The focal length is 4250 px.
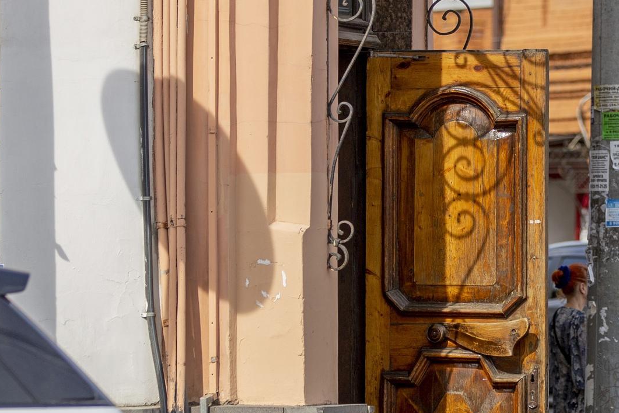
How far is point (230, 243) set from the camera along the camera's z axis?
17912 mm

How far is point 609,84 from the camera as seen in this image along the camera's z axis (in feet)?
75.0

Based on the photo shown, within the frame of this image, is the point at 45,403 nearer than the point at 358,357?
Yes

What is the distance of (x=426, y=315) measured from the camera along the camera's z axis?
64.9 feet

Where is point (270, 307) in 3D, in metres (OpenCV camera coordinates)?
(-0.16, 0.42, 17.87)

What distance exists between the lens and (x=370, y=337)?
65.1ft

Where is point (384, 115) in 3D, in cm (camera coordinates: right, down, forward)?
(35, -42, 1979)

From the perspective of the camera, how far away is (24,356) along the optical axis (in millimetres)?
11925

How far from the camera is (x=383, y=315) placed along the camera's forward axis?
1980 centimetres

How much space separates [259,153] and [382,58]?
1.99 m

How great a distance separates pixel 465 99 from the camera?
64.7 feet

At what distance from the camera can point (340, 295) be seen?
20.5 m

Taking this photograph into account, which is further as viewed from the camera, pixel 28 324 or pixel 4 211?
pixel 4 211

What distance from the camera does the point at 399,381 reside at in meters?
19.8

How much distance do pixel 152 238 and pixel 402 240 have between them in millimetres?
2327

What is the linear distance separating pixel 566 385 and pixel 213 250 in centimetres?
821

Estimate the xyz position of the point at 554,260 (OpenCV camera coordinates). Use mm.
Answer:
(2371, 525, 41146)

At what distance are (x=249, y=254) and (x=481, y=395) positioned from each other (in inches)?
86.6

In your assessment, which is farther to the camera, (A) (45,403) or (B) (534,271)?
(B) (534,271)

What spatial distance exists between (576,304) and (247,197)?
843 cm

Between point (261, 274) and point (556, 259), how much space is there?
2329 centimetres
